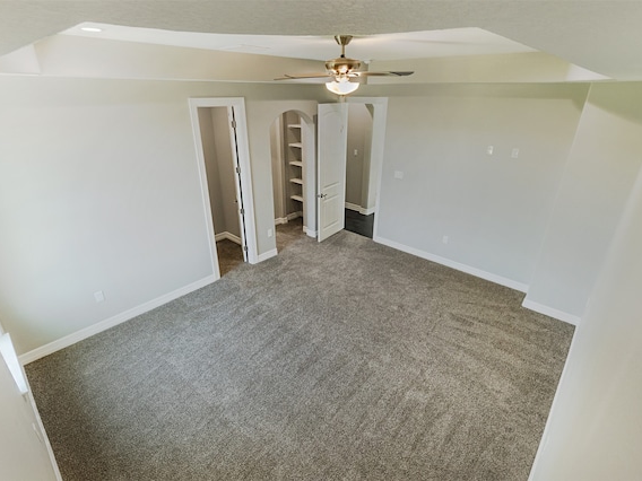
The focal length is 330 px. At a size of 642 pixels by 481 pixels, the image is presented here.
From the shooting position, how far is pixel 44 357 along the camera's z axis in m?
3.24

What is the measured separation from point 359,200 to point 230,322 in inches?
165

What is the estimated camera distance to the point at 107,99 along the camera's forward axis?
3.09 meters

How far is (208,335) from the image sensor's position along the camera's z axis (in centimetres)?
357

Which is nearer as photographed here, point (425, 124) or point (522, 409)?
point (522, 409)

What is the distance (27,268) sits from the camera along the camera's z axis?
9.92 ft

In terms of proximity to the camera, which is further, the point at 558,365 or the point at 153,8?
the point at 558,365

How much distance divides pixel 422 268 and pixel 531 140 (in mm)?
2127

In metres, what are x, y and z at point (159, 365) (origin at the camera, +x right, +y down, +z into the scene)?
(-1.56, 1.21, 3.18)

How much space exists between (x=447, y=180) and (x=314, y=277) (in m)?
2.29

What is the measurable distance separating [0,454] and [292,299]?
330cm

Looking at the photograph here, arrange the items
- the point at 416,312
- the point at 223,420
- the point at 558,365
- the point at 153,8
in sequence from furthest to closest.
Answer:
1. the point at 416,312
2. the point at 558,365
3. the point at 223,420
4. the point at 153,8

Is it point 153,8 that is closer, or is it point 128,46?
point 153,8

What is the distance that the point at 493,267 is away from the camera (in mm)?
4540

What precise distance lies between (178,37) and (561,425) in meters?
3.37

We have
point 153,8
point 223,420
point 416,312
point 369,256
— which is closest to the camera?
point 153,8

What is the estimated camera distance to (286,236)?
596 cm

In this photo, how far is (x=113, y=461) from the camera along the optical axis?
2.34m

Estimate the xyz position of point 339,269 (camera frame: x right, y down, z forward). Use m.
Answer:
(0.28, 0.43, 4.90)

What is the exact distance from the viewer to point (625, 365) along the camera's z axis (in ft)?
2.83

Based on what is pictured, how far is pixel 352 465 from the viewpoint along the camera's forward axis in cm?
233

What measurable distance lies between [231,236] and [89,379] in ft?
10.5

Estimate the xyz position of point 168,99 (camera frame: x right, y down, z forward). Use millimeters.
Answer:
(-1610, -1491, 3483)
